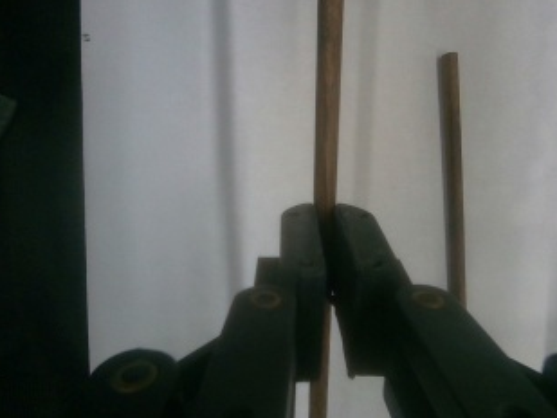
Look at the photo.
### If I'm looking through this camera, how far away is the spot at (359, 177)?
About 172 millimetres.

### What's the camera's distance to the spot at (197, 163)?
About 159 millimetres.

### Where along the depth axis is the spot at (139, 121), counting from the camera?
About 154 millimetres.

### I want the one farther from the camera, the spot at (482, 209) or the spot at (210, 62).
The spot at (482, 209).

